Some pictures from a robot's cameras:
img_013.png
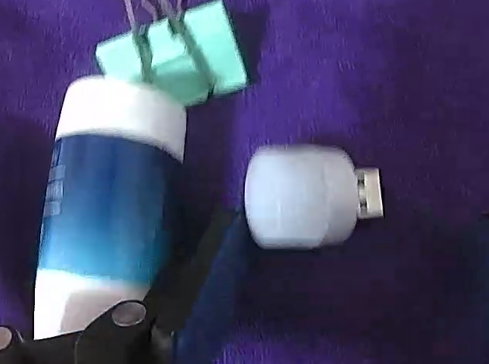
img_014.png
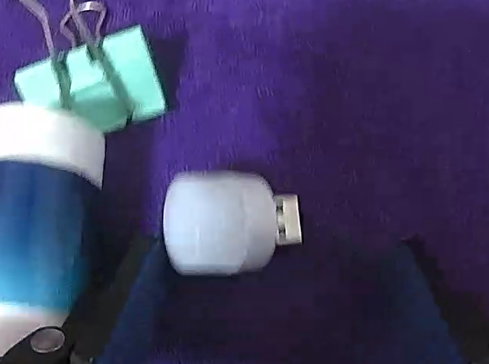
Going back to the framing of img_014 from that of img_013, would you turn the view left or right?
Right
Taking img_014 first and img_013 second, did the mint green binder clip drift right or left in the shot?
Right
